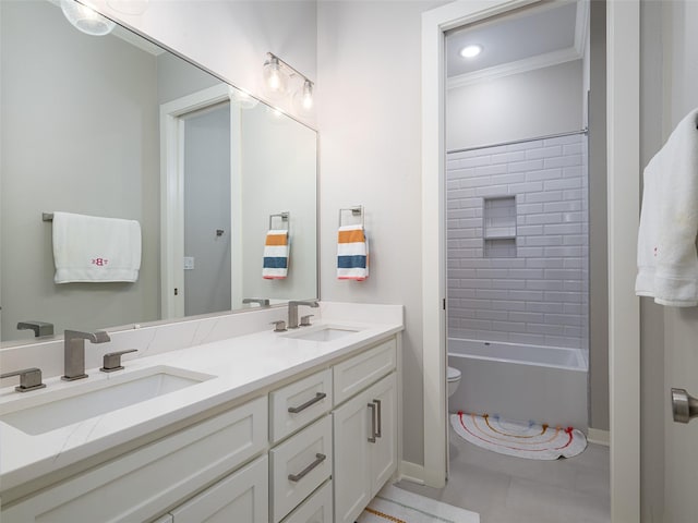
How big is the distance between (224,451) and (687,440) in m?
1.22

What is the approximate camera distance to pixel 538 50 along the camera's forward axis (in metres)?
2.98

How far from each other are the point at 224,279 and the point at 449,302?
8.14ft

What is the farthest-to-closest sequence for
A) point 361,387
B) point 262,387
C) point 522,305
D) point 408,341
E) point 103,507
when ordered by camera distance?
point 522,305 > point 408,341 > point 361,387 > point 262,387 > point 103,507

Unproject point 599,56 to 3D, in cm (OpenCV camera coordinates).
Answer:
(146, -120, 216)

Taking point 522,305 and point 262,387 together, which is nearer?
point 262,387

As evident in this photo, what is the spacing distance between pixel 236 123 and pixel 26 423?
132cm

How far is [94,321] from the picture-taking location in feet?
3.73

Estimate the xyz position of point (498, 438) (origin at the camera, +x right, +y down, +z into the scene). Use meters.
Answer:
(0.95, 1.12, 2.34)

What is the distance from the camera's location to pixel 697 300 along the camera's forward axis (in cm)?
84

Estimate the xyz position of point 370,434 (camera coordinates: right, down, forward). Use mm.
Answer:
(89, 722, 1548)

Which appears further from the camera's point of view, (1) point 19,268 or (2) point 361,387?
(2) point 361,387

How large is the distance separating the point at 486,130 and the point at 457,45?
78 cm

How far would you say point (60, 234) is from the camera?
107 centimetres

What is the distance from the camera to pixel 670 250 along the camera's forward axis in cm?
87

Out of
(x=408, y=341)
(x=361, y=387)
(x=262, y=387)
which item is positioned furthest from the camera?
(x=408, y=341)

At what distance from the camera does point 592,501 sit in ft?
5.56

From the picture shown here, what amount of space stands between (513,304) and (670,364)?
203 centimetres

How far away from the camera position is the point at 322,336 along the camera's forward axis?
75.8 inches

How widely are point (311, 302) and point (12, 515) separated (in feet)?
4.42

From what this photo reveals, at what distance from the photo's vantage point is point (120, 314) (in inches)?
47.4

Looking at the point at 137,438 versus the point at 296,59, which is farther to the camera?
the point at 296,59

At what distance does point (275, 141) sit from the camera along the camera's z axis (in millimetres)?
1921
